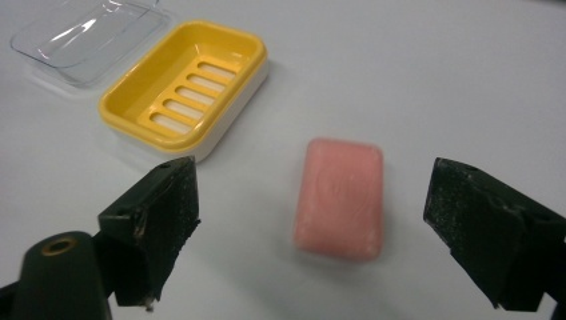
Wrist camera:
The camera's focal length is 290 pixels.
What would the pink soap bar measure tip to tip? No need to be exact. 3 inches
Not the length, the width: how wide is the pink soap bar? No need to be exact. 2 inches
Is the pink soap bar nearer to the camera than the yellow soap dish, or the other way round? The pink soap bar
